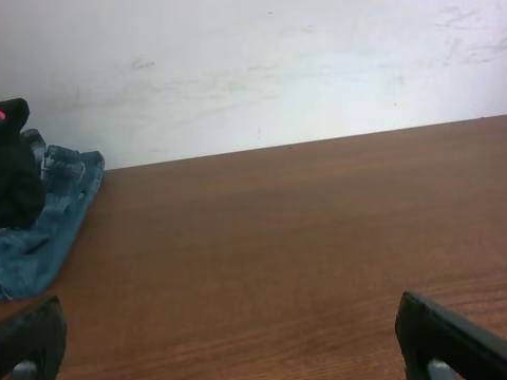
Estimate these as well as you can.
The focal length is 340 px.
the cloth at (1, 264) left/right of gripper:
left
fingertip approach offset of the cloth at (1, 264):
19.1 cm
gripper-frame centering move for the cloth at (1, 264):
left: 22.2 cm, down: 13.5 cm
